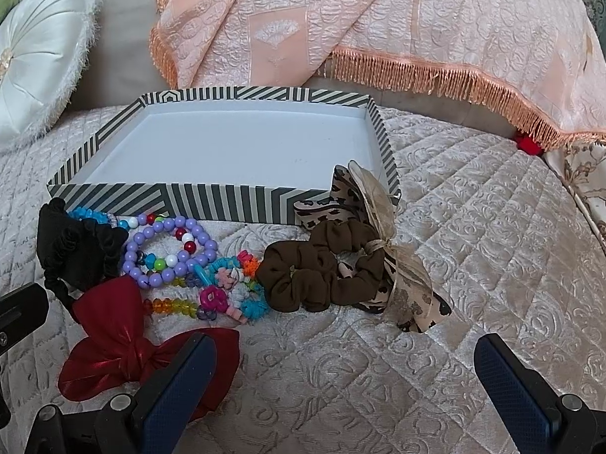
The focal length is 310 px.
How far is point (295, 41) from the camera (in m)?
0.369
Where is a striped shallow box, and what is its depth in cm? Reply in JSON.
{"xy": [223, 202], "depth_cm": 21.5}
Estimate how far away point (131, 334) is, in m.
0.132
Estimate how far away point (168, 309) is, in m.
0.164
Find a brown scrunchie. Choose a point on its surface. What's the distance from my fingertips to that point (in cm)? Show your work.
Where the fingertips would meet: at (342, 333), depth ~ 12.9 cm
Brown scrunchie: at (297, 274), depth ~ 16.1 cm
Ahead = object depth - fingertip depth = 16.1 - 12.9 = 3.2 cm
Right of the fingertips ~ -2.3 cm
Down from the fingertips ~ -2.3 cm
Distance = sqrt(ahead**2 + right**2 + down**2) = sqrt(3.2**2 + (-2.3)**2 + (-2.3)**2) = 4.6 cm
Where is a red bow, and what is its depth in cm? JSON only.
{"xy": [115, 355], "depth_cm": 12.2}
